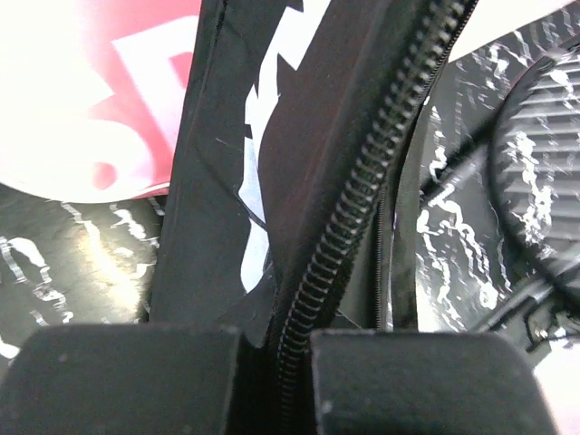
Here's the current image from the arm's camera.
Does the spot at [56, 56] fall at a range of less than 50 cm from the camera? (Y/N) Y
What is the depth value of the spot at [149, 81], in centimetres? 23.9 cm
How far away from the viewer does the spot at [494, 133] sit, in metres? 0.411 m
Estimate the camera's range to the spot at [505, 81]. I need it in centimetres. 40.1 cm
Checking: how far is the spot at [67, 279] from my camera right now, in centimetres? 27.0 cm
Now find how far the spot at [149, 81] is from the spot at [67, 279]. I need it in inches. 6.4 in
